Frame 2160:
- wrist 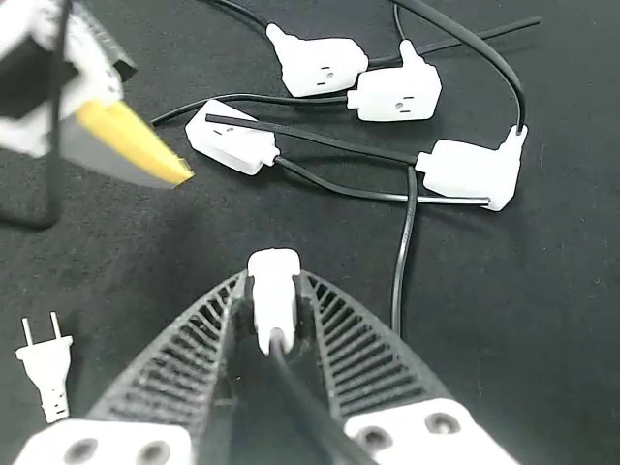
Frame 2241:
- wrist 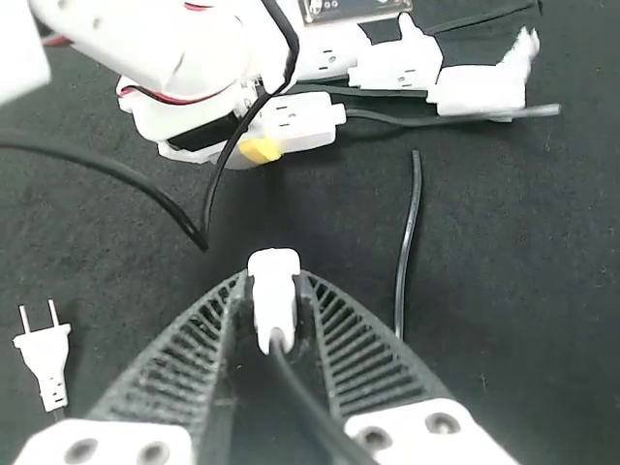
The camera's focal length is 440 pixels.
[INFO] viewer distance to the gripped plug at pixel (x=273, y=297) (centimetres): 12.5
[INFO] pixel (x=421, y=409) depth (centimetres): 8.1
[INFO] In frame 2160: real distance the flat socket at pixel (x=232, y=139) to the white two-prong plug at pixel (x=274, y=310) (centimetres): 16.2
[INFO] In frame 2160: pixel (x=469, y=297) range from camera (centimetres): 24.3
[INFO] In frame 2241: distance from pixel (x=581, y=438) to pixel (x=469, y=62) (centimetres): 23.1
